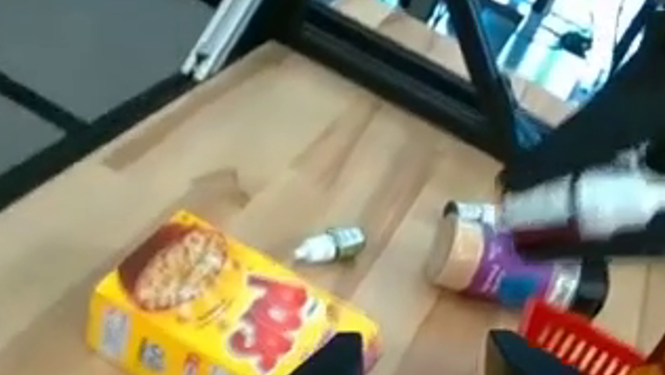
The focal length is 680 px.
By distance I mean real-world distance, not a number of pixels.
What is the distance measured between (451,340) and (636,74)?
0.786 ft

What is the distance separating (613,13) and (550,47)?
261mm

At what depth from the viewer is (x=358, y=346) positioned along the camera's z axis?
9.9cm

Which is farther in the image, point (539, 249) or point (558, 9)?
point (558, 9)

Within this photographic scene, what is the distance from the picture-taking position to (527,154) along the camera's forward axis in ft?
0.656

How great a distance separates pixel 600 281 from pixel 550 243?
10.53 inches

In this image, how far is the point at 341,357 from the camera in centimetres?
9.2

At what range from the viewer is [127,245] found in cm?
39.1

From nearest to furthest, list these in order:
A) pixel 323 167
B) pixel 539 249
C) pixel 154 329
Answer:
1. pixel 539 249
2. pixel 154 329
3. pixel 323 167

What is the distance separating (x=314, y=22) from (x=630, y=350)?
1.338 ft

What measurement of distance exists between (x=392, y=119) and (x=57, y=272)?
0.315 metres

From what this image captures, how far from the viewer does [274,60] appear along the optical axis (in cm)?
60.1

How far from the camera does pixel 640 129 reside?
18.6 centimetres

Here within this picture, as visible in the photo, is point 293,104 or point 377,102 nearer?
point 293,104

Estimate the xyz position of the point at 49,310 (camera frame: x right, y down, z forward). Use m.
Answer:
(-0.140, 0.062, 0.343)

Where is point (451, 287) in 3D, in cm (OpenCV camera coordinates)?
(7.6, 6.4, 43.0)

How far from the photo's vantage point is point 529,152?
0.661 ft

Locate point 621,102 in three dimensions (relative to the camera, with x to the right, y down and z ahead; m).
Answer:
(0.084, -0.025, 0.197)

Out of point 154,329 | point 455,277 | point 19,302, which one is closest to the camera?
point 154,329

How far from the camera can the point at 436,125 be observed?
1.960ft

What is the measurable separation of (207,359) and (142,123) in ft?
0.741

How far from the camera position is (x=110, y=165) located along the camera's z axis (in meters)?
0.437

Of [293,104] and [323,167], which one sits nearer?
[323,167]
